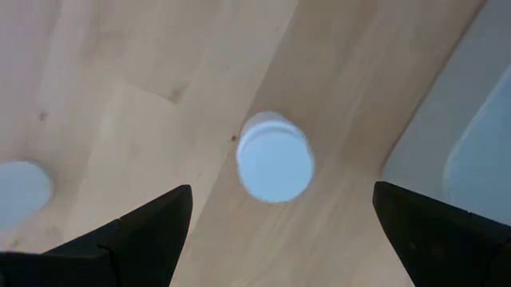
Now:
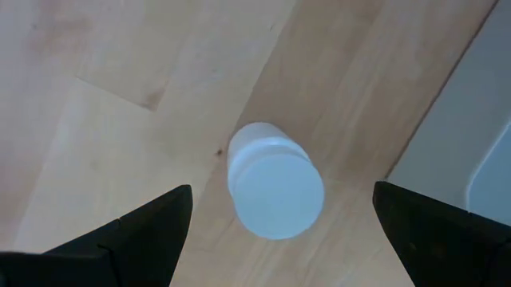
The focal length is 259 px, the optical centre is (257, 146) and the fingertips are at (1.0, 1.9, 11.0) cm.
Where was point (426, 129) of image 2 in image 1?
[421, 118]
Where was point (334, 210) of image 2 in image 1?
[337, 193]
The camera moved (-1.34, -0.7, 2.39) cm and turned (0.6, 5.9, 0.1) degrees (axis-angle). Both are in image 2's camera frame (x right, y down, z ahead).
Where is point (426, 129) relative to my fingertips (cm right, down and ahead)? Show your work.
Same point in image 1: (421, 118)
Lens distortion: small
Corrected for the turn = (421, 118) rotated by (-0.6, -5.9, -0.1) degrees = (386, 122)
Parallax in x = 386 - 426 = -40 px
Pixels from centre = 386 - 257 = 129 px
Depth = (focal length * move right - pixels from centre * move ahead) / parallax = (259 * (-1.34) - 129 * 2.39) / (-40) = (-347.06 - 308.31) / (-40) = -655.37 / (-40) = 16.4 cm
Right of the camera = (x - centre x) * depth / focal length = (426 - 257) * 16.4 / 259 = 10.7 cm
Down from the camera = (y - centre y) * depth / focal length = (129 - 146) * 16.4 / 259 = -1.1 cm
From the fingertips = (right, down, depth) - fingertips = (10.7, -1.1, 16.4) - (1.0, 1.9, 11.0) = (9.7, -3.0, 5.4) cm
If I closed now, would that point be between the fingertips? no
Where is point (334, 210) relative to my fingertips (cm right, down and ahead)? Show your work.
Same point in image 1: (337, 193)
Lens distortion: small
Corrected for the turn = (337, 193) rotated by (-0.6, -5.9, -0.1) degrees = (309, 194)
Parallax in x = 309 - 334 = -25 px
Pixels from centre = 309 - 257 = 52 px
Depth = (focal length * move right - pixels from centre * move ahead) / parallax = (259 * (-1.34) - 52 * 2.39) / (-25) = (-347.06 - 124.28) / (-25) = -471.34 / (-25) = 18.9 cm
Right of the camera = (x - centre x) * depth / focal length = (334 - 257) * 18.9 / 259 = 5.6 cm
Down from the camera = (y - centre y) * depth / focal length = (210 - 146) * 18.9 / 259 = 4.7 cm
From the fingertips = (right, down, depth) - fingertips = (5.6, 4.7, 18.9) - (1.0, 1.9, 11.0) = (4.6, 2.8, 7.9) cm
If I closed now, would that point be between the fingertips? no
